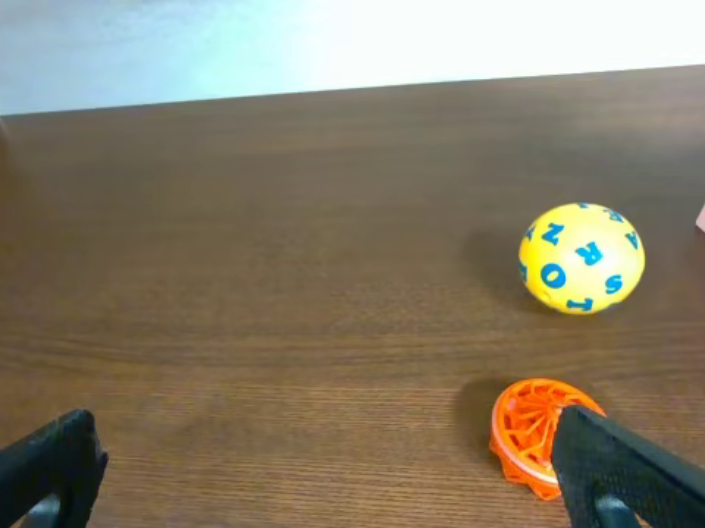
If you rotated this photo by 180 degrees, would the yellow ball be the lower of the two, compared with the orange toy?
yes
If I nudge the orange toy horizontally to decrease its separation from the gripper, does it move right or left?
left
With respect to the orange toy, does a leftward slide of the gripper in the camera image move it toward it or away from it?
away from it
After a pan to centre the yellow ball that stops halfway, on which side of centre does the yellow ball remain, right or left?
right
